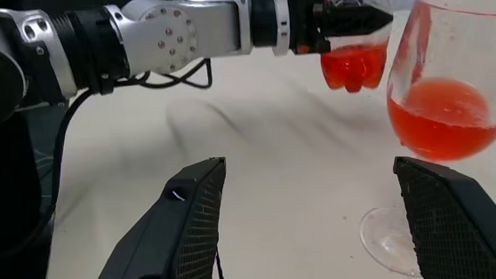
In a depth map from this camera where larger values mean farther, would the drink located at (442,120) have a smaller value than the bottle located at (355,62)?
yes
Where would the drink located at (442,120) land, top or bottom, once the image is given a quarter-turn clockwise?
bottom
